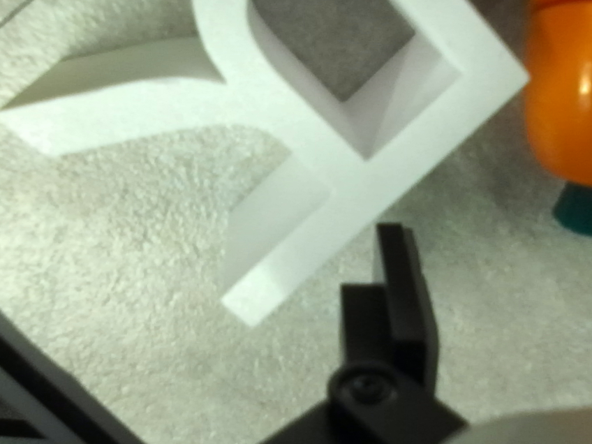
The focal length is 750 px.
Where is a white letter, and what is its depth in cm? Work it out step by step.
Location: (461, 42)
Opposite edges: (193, 13), (378, 219)
Size in the image = sqrt((378 - 193)^2 + (219 - 13)^2) = 277 px
Actual size: about 4.4 cm
Depth = focal length * actual size / size in the image = 750 * 4.4 / 277 = 11.9 cm
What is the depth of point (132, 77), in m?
0.118
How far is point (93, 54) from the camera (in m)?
0.151
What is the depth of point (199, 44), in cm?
14.1
